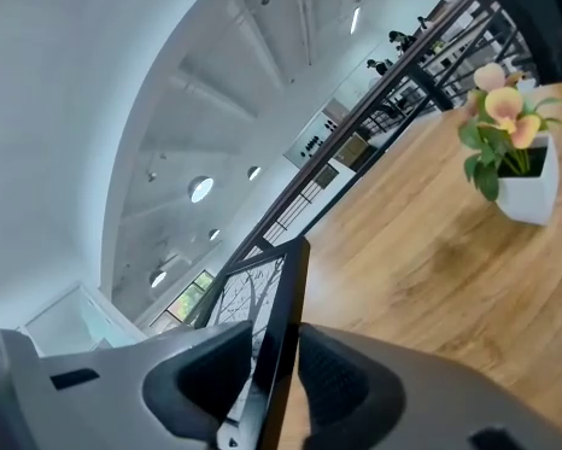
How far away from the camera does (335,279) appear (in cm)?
38.4

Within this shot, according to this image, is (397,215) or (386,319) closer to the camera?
(386,319)

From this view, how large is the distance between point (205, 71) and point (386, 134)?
4.330 m

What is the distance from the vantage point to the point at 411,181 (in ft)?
1.258

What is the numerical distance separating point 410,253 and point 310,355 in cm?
25.4

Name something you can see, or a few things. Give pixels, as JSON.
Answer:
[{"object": "wooden table", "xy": [454, 293]}, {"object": "dark railing", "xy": [392, 94]}]

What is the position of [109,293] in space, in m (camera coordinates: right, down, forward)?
(-2.491, 0.970, 1.912)

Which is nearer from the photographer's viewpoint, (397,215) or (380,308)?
(380,308)

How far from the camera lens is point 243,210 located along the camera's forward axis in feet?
21.691

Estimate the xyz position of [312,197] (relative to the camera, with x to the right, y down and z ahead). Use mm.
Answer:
(1080, -942, 6085)

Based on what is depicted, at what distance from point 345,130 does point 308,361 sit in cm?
93.5

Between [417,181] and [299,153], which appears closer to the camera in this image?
[417,181]

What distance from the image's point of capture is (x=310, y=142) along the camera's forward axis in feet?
20.719

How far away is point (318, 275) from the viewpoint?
0.463 metres

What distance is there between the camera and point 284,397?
0.076 m

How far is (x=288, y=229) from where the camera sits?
6400 mm

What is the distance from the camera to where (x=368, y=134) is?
5.188m

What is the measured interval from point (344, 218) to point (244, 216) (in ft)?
20.399
